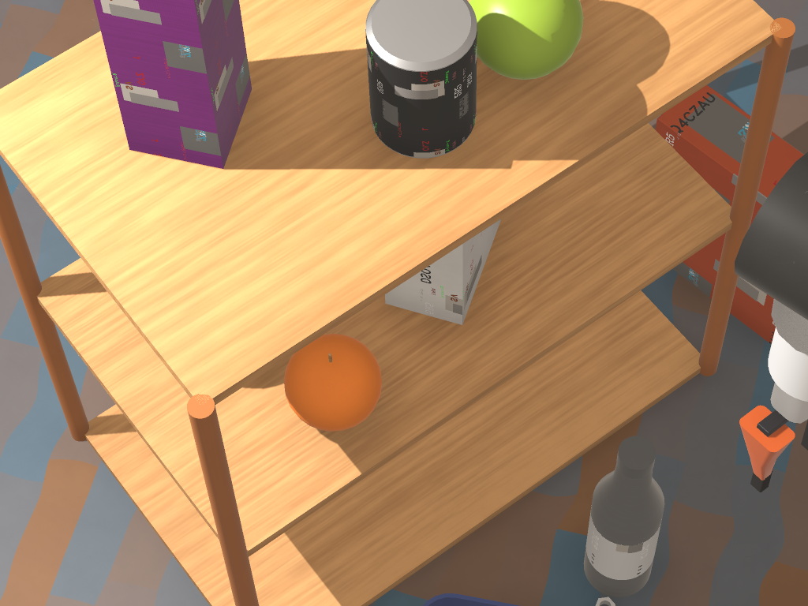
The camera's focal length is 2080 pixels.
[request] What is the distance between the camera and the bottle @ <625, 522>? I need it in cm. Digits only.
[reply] 171
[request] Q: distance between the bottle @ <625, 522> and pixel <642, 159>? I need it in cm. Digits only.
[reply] 30
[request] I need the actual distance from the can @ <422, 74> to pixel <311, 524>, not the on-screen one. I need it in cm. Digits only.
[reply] 62
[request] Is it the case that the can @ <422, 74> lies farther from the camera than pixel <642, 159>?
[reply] No
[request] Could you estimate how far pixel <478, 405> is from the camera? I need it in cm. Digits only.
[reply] 193
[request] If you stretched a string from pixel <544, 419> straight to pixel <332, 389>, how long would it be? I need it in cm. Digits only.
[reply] 39
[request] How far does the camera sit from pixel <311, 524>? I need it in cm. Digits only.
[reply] 187
